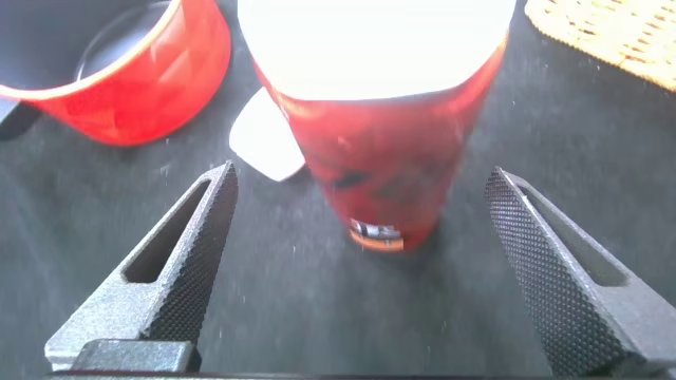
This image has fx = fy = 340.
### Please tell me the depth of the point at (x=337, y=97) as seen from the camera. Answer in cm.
5.7 centimetres.

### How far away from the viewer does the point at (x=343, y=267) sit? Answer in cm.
19.4 centimetres.

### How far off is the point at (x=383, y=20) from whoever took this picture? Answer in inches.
2.4 inches.

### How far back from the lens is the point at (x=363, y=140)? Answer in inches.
2.7 inches.

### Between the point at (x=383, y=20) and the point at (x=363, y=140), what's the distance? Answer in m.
0.022 metres.

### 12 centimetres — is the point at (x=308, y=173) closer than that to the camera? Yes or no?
No.

